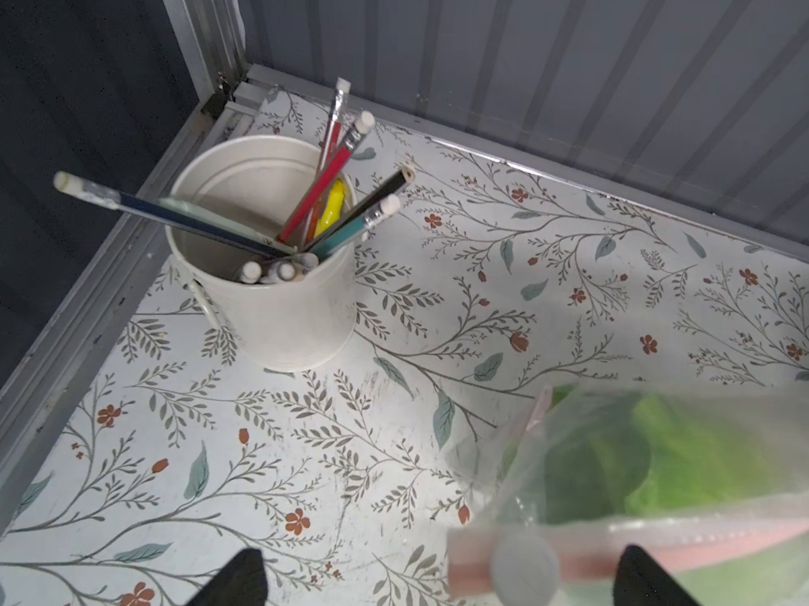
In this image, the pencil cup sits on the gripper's left.
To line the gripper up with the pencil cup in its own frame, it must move 5 cm up.
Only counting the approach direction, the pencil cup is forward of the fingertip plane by 20 cm.
